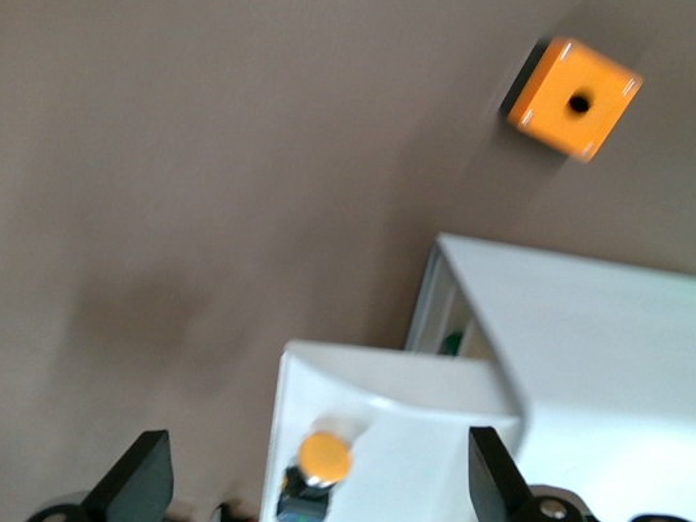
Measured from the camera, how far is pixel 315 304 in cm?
58.7

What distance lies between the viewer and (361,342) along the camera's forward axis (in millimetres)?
613

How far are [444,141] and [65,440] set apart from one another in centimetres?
62.0

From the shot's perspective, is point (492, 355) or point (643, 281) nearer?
point (492, 355)

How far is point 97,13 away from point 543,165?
446mm

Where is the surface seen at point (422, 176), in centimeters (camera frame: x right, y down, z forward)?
(7.7, -8.7, 51.8)

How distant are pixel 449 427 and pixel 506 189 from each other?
0.300 metres

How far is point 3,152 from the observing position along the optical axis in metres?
0.497

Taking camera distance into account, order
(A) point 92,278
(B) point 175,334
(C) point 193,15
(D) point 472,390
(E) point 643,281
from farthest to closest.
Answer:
1. (B) point 175,334
2. (A) point 92,278
3. (E) point 643,281
4. (C) point 193,15
5. (D) point 472,390

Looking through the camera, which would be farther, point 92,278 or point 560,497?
point 92,278

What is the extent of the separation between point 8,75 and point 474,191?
0.462 metres

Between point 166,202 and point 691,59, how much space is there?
53.5cm

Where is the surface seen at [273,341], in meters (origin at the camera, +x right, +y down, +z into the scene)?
(-0.089, 0.096, 0.609)

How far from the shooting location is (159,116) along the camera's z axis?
48.5 cm

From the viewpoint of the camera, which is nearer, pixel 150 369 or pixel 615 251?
pixel 615 251

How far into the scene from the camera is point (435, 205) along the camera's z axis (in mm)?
533

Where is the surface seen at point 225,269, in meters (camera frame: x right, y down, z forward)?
(-0.136, 0.009, 0.563)

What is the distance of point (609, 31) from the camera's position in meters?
0.458

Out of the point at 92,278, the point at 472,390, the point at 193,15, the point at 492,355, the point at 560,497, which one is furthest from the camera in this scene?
the point at 92,278

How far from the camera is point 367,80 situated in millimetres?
473

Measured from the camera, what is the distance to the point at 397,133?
1.630 feet

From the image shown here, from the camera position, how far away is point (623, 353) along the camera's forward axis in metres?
0.366

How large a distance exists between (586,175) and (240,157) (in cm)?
35.7
